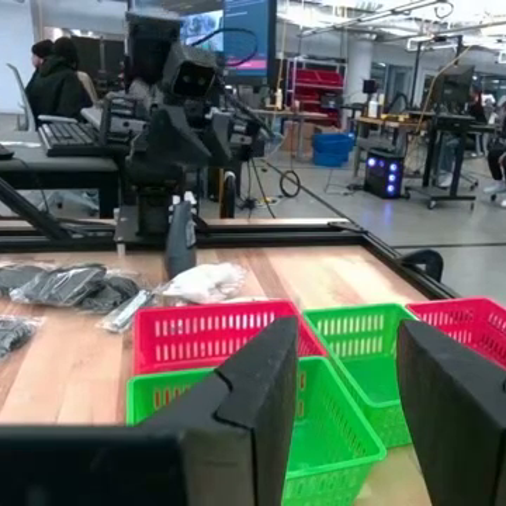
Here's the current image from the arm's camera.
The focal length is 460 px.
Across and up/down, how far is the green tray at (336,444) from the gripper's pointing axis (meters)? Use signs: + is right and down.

(0.013, 0.198)

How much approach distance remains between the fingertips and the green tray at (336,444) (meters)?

0.174

